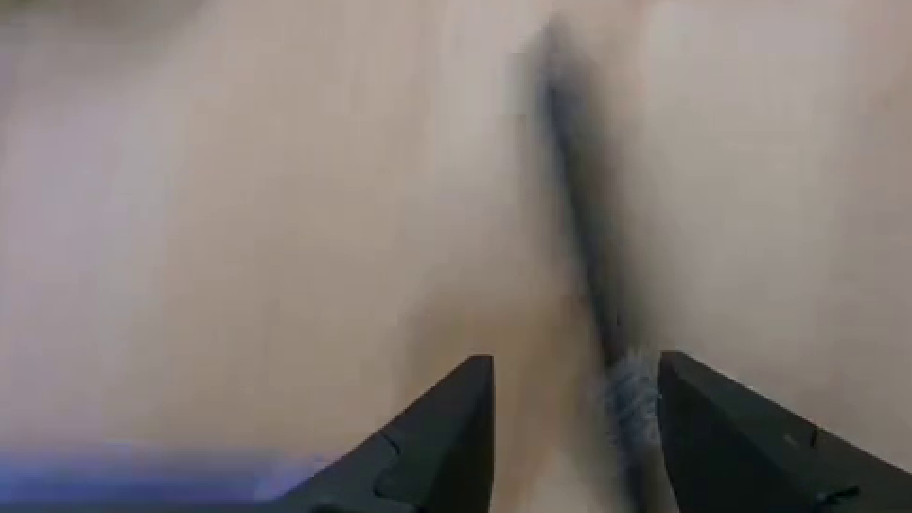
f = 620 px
Centering the claw on the thin dark pen at x=595, y=269 means moving it 0.1 inches right and 0.6 inches up.
